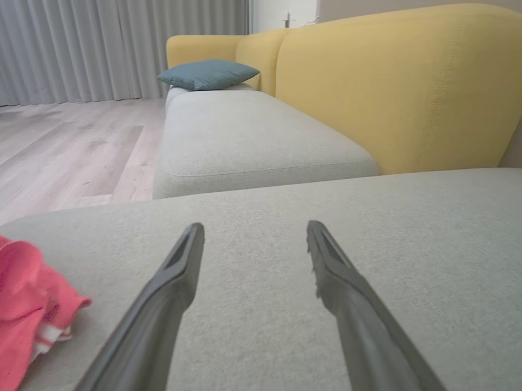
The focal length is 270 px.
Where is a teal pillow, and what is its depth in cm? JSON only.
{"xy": [206, 75], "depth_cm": 151.6}
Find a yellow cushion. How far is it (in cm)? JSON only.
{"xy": [414, 77], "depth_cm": 59.3}
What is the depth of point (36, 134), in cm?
199.1
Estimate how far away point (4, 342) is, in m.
0.18
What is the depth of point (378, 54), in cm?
70.0
